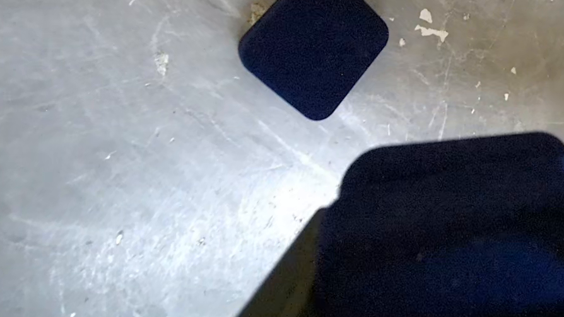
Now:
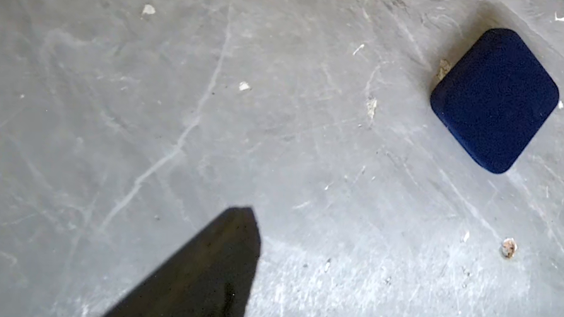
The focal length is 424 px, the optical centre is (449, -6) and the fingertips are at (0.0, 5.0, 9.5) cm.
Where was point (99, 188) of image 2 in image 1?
out of view
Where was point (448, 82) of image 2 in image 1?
[256, 29]
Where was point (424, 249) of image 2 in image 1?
[244, 204]
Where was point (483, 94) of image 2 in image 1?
[296, 40]
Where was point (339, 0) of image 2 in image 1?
out of view
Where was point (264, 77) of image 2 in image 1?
out of view
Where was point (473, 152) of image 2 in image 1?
[290, 101]
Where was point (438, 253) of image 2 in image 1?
[263, 205]
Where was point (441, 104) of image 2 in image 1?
[246, 55]
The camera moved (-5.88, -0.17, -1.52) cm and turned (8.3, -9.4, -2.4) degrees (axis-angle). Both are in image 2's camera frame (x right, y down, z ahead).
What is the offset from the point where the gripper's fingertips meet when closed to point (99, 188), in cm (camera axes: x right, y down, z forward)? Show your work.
Match in image 1: out of view, so can't triangulate
Depth ≈ 17.4 cm
Right of the camera ≈ -14.4 cm
Down from the camera ≈ 7.5 cm
From the fingertips = (right, down, depth) - fingertips = (-14.4, 7.5, 17.4) - (0.0, 5.0, 9.5) = (-14.4, 2.5, 7.9) cm
Is that point where the fingertips would close? no
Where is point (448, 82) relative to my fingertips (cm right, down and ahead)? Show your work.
Match in image 1: (256, 29)
Lens distortion: small
Corrected for the turn = (256, 29) rotated by (-8.3, 9.4, 2.4) degrees = (329, 82)
Shift in x = 329 - 448 = -119 px
Pixels from centre = 329 - 449 = -120 px
Depth = (focal length · move right - pixels from centre · move ahead) / shift = (424 · (-5.88) - (-120) · (-1.52)) / (-119) = (-2493.12 - 182.4) / (-119) = -2675.52 / (-119) = 22.5 cm
Right of the camera ≈ -0.1 cm
Down from the camera ≈ 4.4 cm
From the fingertips = (right, down, depth) - fingertips = (-0.1, 4.4, 22.5) - (0.0, 5.0, 9.5) = (-0.1, -0.6, 13.0) cm
Is that point where the fingertips would close? no
